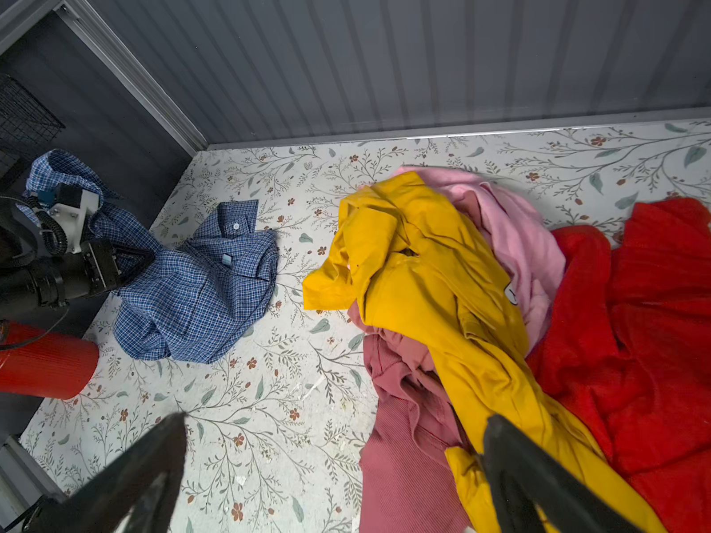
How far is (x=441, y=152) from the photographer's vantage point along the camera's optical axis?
20.28 inches

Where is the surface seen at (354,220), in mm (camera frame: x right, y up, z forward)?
(-3, 57, 394)

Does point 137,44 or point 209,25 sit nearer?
point 209,25

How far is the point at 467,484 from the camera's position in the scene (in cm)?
26.8

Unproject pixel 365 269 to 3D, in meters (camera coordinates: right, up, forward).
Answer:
(0.010, -0.003, 0.364)

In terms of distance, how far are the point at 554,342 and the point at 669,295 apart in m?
0.12

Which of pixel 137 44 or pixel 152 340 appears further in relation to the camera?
pixel 137 44

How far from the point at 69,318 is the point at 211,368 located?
1.347ft

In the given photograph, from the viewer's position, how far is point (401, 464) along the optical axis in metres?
0.29

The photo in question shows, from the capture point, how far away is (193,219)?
2.188 feet

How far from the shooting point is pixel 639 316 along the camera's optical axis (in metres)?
0.29

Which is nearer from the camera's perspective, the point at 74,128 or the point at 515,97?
the point at 515,97

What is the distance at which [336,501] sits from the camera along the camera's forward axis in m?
0.34

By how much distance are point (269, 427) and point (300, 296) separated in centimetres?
17.9

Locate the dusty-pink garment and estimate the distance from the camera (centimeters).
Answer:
[405, 443], 29.9 centimeters

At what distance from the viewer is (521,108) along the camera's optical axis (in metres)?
0.50

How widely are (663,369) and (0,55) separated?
38.39 inches

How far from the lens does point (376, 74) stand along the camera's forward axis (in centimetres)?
51.5
